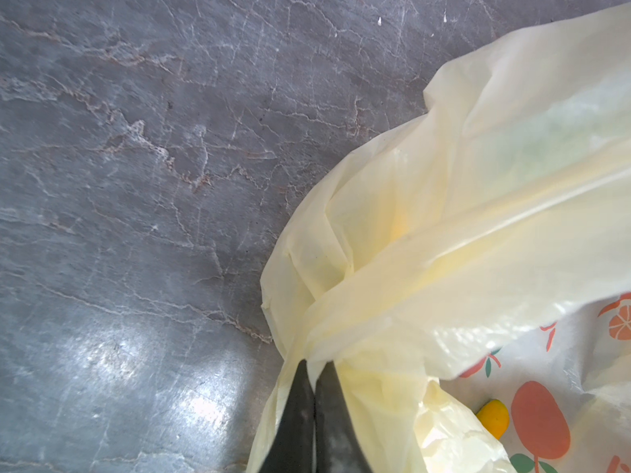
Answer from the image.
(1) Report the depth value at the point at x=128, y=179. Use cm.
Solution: 11.7 cm
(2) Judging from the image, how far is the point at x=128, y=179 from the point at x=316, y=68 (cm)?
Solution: 10.7 cm
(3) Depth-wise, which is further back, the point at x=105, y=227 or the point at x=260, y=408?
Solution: the point at x=260, y=408
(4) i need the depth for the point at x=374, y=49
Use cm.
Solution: 15.7 cm
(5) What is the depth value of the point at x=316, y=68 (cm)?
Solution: 14.5 cm
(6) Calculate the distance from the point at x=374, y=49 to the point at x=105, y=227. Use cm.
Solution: 16.6 cm
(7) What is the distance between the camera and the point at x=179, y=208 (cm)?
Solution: 12.4 cm
